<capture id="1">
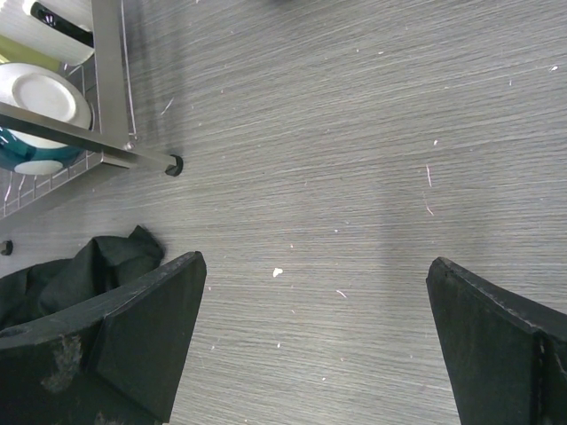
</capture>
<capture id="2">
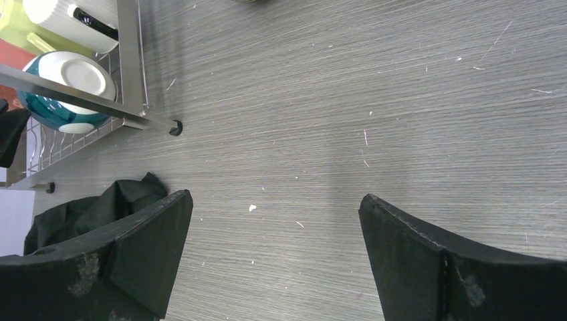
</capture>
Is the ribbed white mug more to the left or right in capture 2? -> Left
